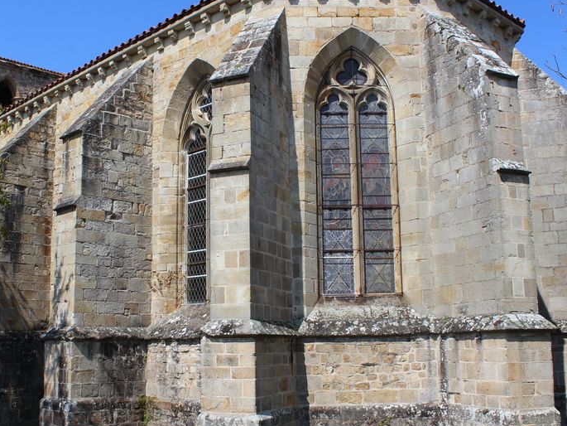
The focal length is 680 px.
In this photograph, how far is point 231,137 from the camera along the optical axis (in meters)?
11.2

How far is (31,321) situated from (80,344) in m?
3.29

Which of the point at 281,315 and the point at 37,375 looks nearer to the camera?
the point at 281,315

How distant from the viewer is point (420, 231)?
1222 cm

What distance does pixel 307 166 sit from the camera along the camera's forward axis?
12.5m

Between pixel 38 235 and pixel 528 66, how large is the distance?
1163 centimetres

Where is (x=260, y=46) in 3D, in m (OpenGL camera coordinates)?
(-0.41, 2.87, -11.73)

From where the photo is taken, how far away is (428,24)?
41.5ft

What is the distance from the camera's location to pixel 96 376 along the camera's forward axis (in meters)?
12.8

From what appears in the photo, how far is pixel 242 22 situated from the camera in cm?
1325

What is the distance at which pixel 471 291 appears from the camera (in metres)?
11.1

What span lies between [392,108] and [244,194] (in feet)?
12.3

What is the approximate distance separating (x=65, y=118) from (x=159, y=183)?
4418mm

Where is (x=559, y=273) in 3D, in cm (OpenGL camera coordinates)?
(532, -116, -1349)

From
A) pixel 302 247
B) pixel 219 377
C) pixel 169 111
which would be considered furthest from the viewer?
pixel 169 111

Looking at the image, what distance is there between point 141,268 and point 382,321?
5198mm

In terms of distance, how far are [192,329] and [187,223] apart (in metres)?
2.52

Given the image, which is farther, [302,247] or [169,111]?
[169,111]

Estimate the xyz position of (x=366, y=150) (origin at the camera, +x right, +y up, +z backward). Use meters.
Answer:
(1.55, 1.18, -12.93)

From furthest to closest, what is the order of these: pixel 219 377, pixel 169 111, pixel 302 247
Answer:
pixel 169 111 > pixel 302 247 > pixel 219 377

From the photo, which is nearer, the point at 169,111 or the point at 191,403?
the point at 191,403

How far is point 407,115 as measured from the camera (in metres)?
12.7

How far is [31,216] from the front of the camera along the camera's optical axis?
15.9 metres
